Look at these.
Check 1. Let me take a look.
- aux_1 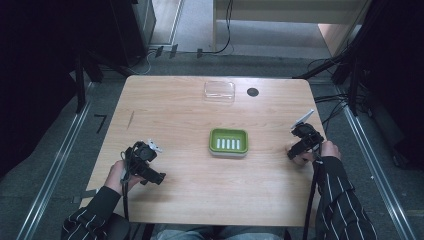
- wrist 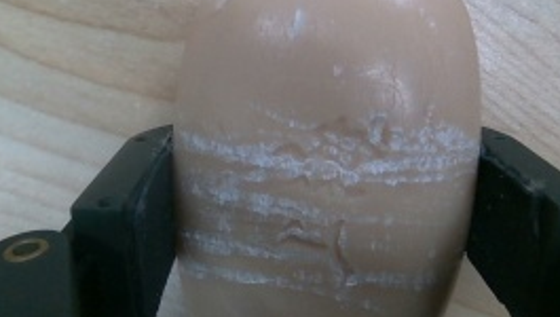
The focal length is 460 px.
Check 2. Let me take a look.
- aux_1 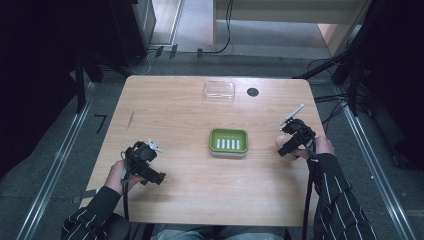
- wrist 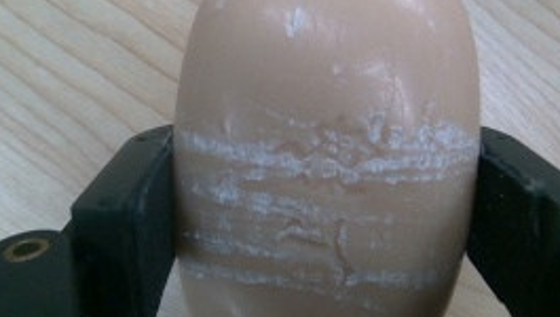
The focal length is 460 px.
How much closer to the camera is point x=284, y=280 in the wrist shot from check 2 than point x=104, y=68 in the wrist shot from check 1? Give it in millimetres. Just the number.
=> 23
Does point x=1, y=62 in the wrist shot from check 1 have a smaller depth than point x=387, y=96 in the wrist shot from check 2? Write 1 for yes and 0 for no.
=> 0
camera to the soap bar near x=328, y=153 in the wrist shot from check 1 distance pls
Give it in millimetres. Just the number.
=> 73
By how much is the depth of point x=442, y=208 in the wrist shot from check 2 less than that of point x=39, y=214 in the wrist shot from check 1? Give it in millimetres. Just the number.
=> 33
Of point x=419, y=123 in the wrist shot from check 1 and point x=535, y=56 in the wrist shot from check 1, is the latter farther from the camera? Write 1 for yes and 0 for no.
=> 1
